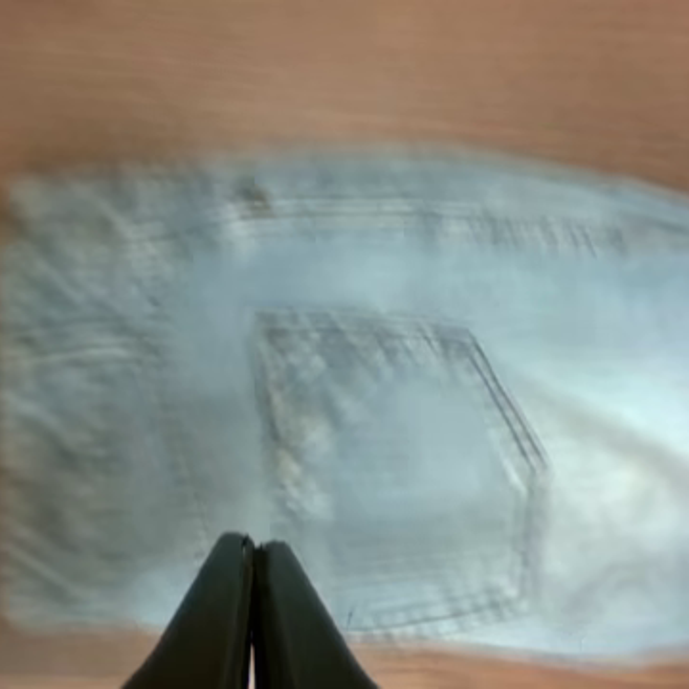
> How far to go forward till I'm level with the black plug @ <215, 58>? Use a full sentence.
I can't answer that: there isn't a black plug in the photo.
> Find the shorts. Give the pixel, then the depth in mm.
<408, 443>, 296 mm
